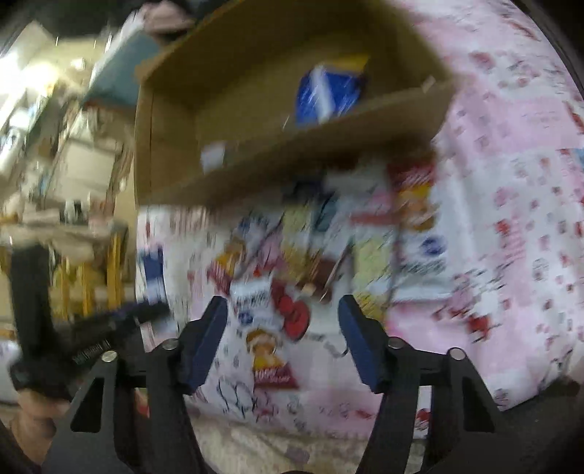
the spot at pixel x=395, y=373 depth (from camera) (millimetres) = 58
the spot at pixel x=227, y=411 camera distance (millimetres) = 211
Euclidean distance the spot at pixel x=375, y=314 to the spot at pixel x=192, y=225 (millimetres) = 240
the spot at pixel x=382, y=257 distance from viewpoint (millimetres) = 150
